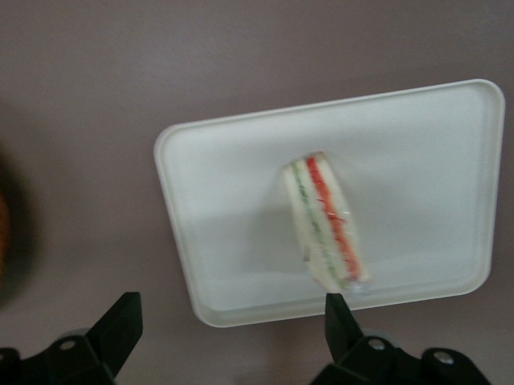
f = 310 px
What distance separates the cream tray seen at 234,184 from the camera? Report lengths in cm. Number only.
36.2
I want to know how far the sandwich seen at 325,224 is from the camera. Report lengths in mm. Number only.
311
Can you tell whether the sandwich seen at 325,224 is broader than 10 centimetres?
No.
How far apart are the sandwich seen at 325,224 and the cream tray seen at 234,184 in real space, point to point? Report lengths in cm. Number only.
11.7
